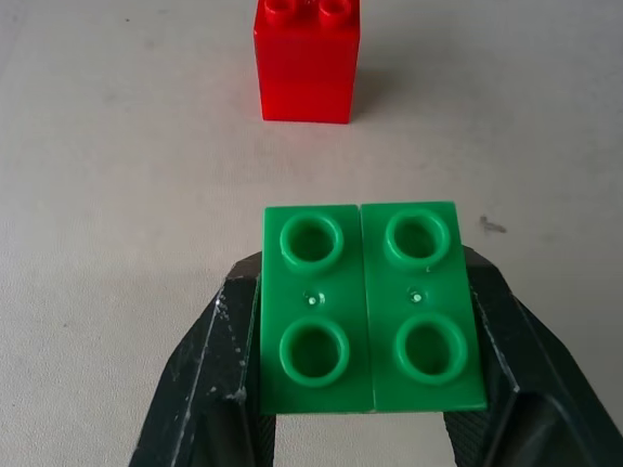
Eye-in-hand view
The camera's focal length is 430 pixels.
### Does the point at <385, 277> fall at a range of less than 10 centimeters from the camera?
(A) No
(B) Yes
B

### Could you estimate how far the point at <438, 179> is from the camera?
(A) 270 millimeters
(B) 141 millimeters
B

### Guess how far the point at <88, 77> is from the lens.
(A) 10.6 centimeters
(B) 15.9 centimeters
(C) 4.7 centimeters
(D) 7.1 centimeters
B

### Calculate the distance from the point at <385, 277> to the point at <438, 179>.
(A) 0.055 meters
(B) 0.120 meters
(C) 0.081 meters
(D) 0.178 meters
C

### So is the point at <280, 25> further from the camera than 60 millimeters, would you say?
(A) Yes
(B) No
A

